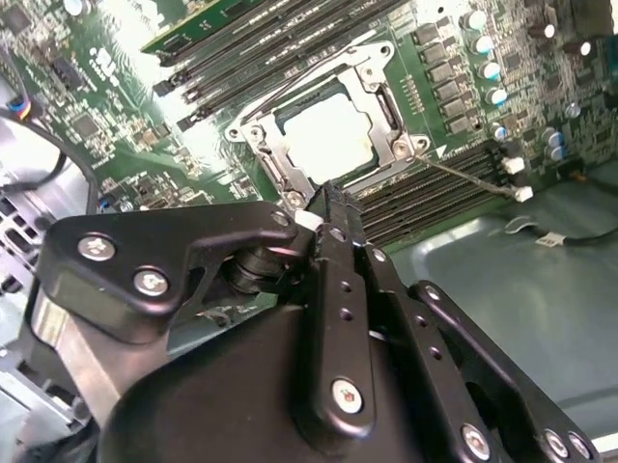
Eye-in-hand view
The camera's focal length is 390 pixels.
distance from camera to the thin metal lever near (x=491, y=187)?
232 mm
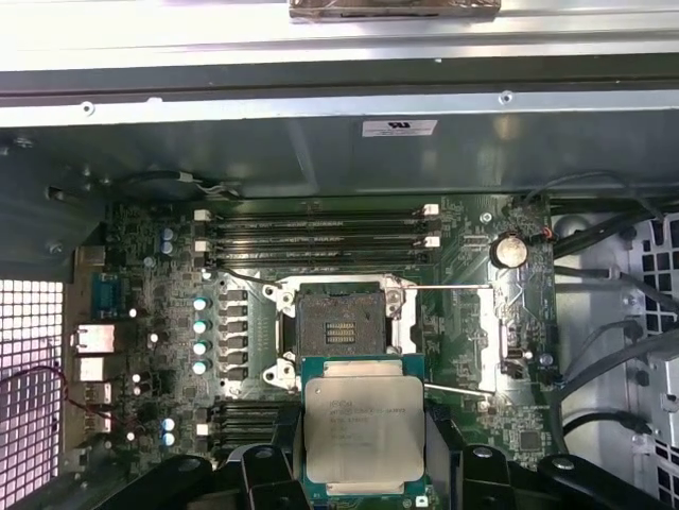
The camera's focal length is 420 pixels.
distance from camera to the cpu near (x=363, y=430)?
153 mm
